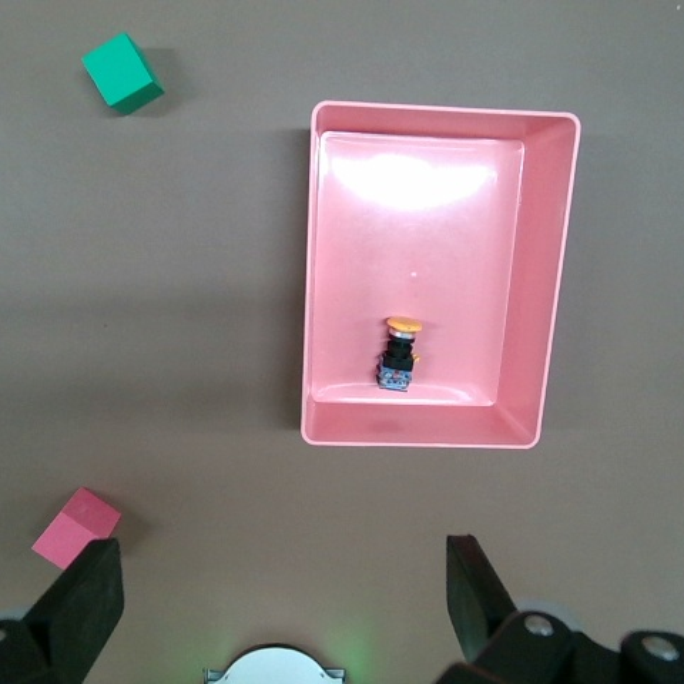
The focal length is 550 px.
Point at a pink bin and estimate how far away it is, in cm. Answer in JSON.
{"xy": [439, 205], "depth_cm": 59.7}
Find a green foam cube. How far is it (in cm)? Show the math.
Pixel: (126, 81)
Opposite edges: (99, 89), (145, 61)
Size in the image = √((145 − 99)² + (89 − 61)²) = 54 px
Physical size ≈ 5.1 cm
Depth = focal length × physical size ÷ size in the image = 550 × 5.1 ÷ 54 = 51.9 cm
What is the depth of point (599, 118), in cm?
58.2
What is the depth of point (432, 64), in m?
0.564
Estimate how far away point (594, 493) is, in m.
0.688
